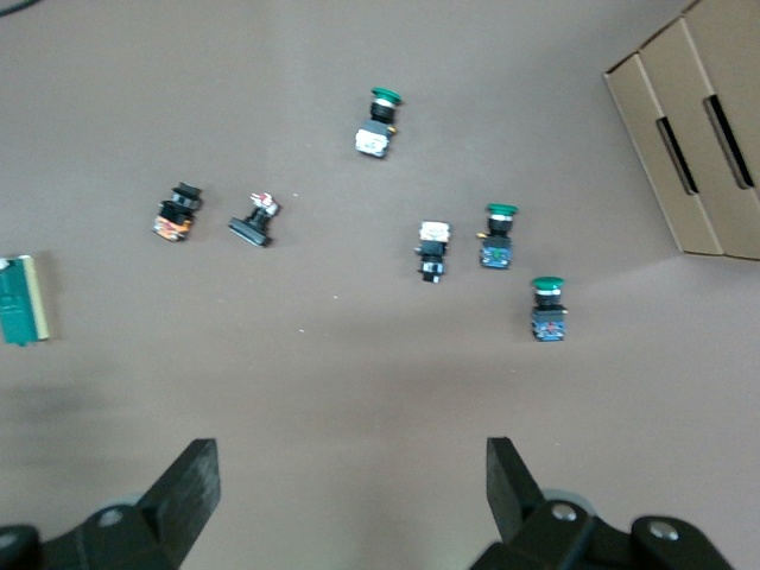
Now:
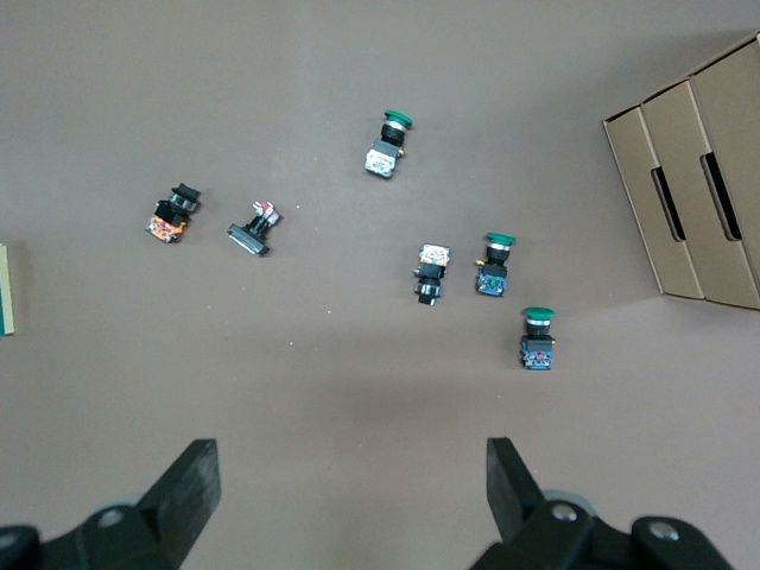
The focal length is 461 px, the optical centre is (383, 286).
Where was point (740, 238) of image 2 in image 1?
[752, 185]
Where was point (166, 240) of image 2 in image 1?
[173, 239]
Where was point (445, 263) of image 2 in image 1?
[446, 238]
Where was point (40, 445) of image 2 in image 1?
[82, 440]
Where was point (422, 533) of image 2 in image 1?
[445, 510]
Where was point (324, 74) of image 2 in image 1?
[309, 58]
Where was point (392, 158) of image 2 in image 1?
[383, 137]
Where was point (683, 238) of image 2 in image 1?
[695, 190]
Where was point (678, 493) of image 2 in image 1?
[713, 461]
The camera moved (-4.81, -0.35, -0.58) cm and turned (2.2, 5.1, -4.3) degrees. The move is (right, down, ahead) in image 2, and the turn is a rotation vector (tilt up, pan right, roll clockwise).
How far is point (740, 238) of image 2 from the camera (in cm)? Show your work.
Same point in image 1: (752, 185)
Lens distortion: small
Corrected for the turn = (752, 185) rotated by (-2.2, -5.1, 4.3) degrees = (692, 234)
Parallax in x = 692 - 740 = -48 px
Pixels from centre = 692 - 383 = 309 px
Depth = (focal length * move right - pixels from centre * move ahead) / parallax = (461 * (-4.81) - 309 * (-0.58)) / (-48) = (-2217.41 - (-179.22)) / (-48) = -2038.19 / (-48) = 42.5 cm
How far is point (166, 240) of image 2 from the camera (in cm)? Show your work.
Same point in image 1: (173, 239)
Lens distortion: small
Corrected for the turn = (173, 239) rotated by (-2.2, -5.1, 4.3) degrees = (126, 237)
Parallax in x = 126 - 166 = -40 px
Pixels from centre = 126 - 383 = -257 px
Depth = (focal length * move right - pixels from centre * move ahead) / parallax = (461 * (-4.81) - (-257) * (-0.58)) / (-40) = (-2217.41 - 149.06) / (-40) = -2366.47 / (-40) = 59.2 cm
